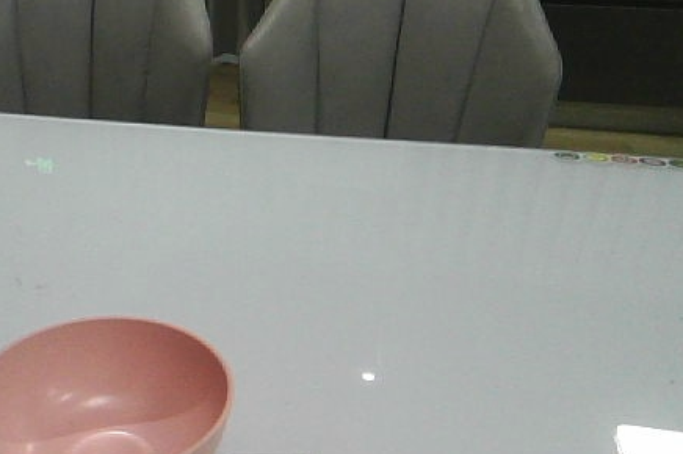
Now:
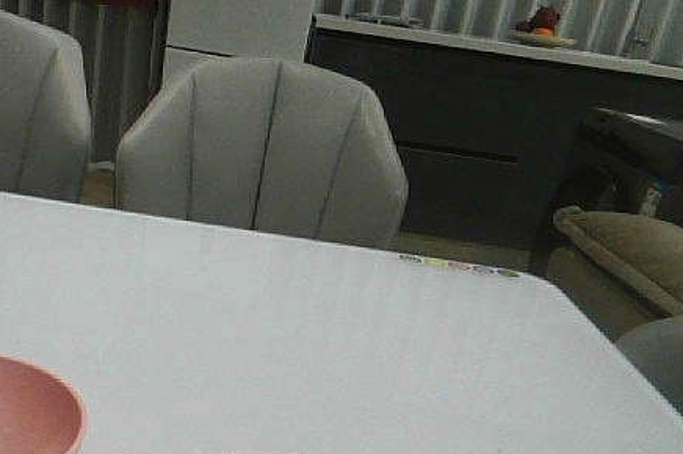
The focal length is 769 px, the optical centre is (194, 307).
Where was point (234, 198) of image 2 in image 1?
[365, 93]
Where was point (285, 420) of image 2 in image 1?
[434, 358]
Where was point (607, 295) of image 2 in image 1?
out of view
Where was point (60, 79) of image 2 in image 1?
out of view
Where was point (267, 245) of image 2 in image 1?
[405, 153]
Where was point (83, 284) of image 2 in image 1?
[217, 218]
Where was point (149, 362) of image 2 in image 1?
[289, 301]
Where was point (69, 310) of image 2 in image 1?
[205, 249]
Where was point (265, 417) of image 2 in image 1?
[412, 355]
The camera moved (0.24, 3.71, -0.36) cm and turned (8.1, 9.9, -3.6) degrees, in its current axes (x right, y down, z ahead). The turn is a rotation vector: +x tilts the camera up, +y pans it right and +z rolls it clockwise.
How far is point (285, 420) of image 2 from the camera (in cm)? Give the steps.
In image 1: (434, 358)
Lens distortion: small
Without the rotation = (434, 358) rotated by (-8.1, -9.9, 3.6) degrees = (291, 476)
Disparity in y = 476 − 420 = 56 px
Pixels from centre = 476 − 307 = 169 px
Depth = (focal length × move down − pixels from centre × move ahead) / disparity = (769 × 3.71 − 169 × (-0.36)) / 56 = (2852.99 − (-60.84)) / 56 = 2913.83 / 56 = 52.0 cm
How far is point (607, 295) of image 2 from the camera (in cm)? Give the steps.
In image 1: out of view, so can't triangulate
Estimated depth ≈ 140.0 cm
